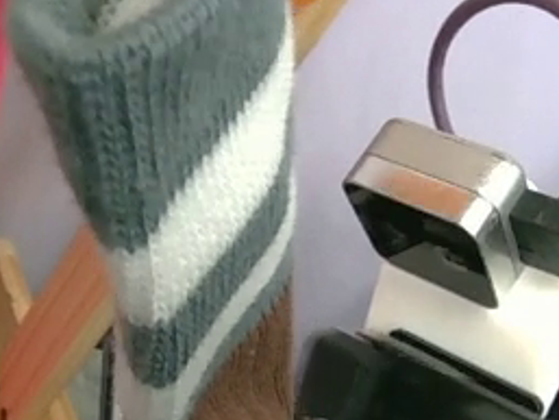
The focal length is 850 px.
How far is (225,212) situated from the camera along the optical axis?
3.60 inches

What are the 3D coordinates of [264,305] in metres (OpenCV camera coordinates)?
(-0.002, 0.012, 0.104)

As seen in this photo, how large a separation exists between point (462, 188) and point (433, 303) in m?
0.04

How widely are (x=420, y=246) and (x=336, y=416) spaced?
50mm

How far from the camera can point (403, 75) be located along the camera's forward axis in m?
0.59

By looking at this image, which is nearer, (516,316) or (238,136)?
(238,136)

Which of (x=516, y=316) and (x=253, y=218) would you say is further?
(x=516, y=316)

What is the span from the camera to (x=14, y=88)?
0.55 metres

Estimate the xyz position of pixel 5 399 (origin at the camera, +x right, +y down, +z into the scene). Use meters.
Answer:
(-0.169, 0.117, 0.521)

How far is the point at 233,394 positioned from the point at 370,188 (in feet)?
0.39

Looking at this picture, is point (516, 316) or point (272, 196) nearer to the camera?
point (272, 196)

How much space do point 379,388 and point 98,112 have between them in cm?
15.9

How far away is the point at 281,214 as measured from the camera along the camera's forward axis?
10.2 centimetres

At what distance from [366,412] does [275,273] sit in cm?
12.5

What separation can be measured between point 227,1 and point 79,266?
0.41 metres

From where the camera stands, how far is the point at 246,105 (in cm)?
9.0

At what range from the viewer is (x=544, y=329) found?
0.22 metres

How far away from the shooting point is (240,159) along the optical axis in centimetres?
9.1

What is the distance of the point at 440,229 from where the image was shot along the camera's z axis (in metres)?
0.21

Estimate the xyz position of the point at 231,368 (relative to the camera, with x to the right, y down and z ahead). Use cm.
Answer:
(-0.6, 1.9, 10.3)

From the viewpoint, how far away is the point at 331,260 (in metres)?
0.68
